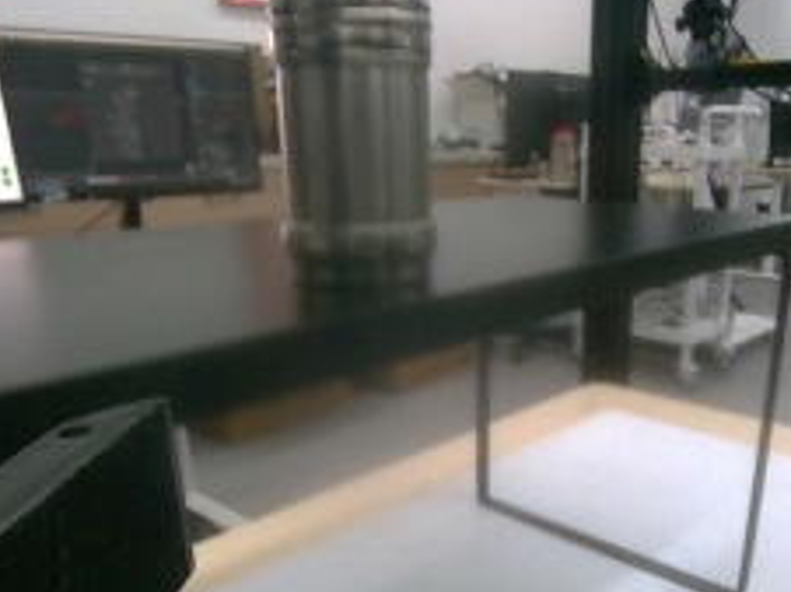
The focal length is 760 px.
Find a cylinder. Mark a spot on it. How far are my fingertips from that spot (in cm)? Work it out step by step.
Where the fingertips would meet: pixel (548, 414), depth ~ 11.2 cm
Cylinder: pixel (355, 138), depth ~ 19.0 cm
Forward = object depth - fingertip depth = 19.0 - 11.2 = 7.8 cm
Right of the fingertips ~ -4.1 cm
Down from the fingertips ~ -6.8 cm
Total distance = sqrt(forward**2 + right**2 + down**2) = sqrt(7.8**2 + (-4.1)**2 + (-6.8)**2) = 11.1 cm
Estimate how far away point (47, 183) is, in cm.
153.0
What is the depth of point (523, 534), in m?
0.519
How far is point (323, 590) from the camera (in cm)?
45.3
